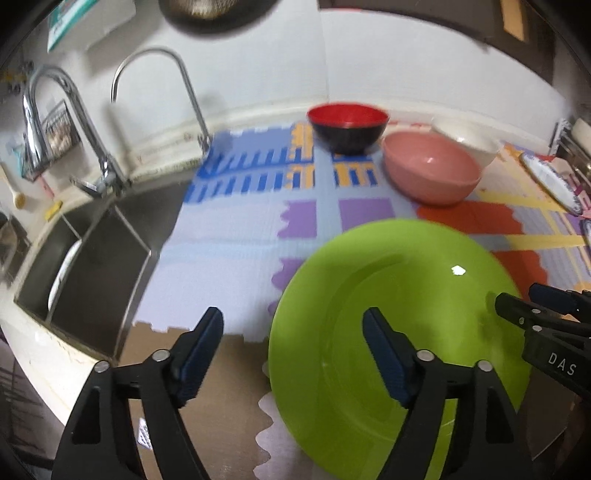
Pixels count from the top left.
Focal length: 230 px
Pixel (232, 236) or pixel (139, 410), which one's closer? pixel (139, 410)
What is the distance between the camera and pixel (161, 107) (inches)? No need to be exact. 14
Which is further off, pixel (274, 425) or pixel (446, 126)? pixel (446, 126)
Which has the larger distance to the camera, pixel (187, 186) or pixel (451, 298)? pixel (187, 186)
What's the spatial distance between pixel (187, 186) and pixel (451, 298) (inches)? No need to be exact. 16
